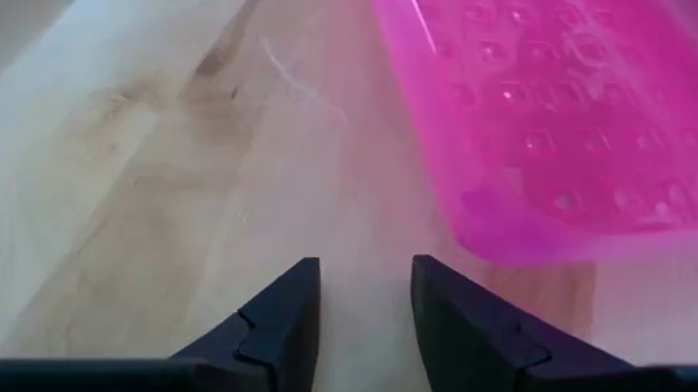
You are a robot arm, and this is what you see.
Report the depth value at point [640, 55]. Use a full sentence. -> Point [640, 55] is at a depth of 151 millimetres.
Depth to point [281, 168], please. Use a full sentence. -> Along the camera's viewing axis, point [281, 168] is 128 millimetres out.
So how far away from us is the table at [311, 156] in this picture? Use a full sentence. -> The table at [311, 156] appears at a camera distance of 130 millimetres.
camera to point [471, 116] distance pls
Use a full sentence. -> Point [471, 116] is at a depth of 133 millimetres.
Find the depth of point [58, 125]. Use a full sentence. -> The estimated depth of point [58, 125] from the camera is 134 millimetres.
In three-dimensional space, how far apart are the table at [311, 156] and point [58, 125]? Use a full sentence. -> The table at [311, 156] and point [58, 125] are 80 millimetres apart.
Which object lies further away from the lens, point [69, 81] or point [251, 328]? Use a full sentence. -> Ranking point [69, 81] and point [251, 328] by depth, the farther comes out as point [69, 81].
